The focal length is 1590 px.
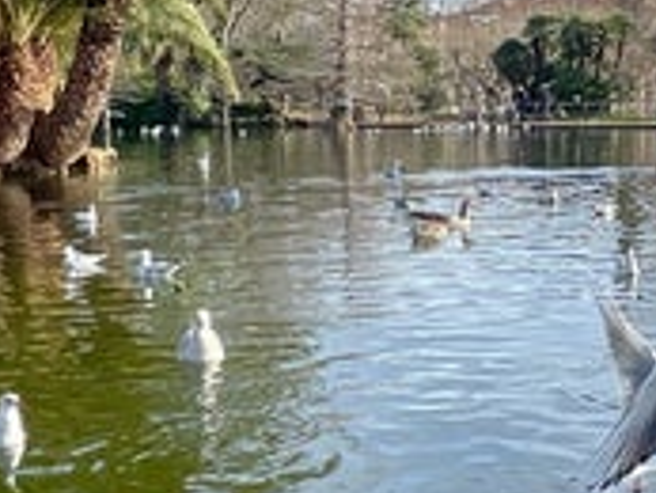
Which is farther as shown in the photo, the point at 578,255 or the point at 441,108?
the point at 441,108

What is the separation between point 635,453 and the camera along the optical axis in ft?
19.2

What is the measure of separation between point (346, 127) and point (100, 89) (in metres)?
29.4

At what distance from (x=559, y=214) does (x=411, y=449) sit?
13608mm

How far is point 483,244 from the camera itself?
17.5m

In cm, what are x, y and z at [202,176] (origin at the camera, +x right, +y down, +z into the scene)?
(-238, -138, 3145)

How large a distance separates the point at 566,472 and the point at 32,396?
3503mm

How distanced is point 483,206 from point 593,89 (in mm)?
48793

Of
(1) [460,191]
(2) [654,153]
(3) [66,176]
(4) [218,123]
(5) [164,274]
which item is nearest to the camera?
(5) [164,274]

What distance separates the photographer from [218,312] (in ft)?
41.9

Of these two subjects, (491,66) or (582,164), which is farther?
(491,66)

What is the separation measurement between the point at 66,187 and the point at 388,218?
30.1 ft

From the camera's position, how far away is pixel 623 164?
3396cm

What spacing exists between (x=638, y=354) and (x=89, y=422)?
3.37 metres

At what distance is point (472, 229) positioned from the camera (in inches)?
753

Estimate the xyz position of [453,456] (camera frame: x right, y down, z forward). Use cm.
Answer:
(63, 104, 789)

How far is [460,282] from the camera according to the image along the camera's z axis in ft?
46.8

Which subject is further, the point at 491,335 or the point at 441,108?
the point at 441,108

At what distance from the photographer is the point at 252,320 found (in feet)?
40.5

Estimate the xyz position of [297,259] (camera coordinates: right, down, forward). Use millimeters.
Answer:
(-285, 133, 16450)

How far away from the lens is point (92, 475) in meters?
7.69

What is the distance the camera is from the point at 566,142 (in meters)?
49.3

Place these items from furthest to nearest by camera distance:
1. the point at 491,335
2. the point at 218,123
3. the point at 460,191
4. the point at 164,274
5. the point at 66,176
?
the point at 218,123 > the point at 66,176 > the point at 460,191 > the point at 164,274 > the point at 491,335
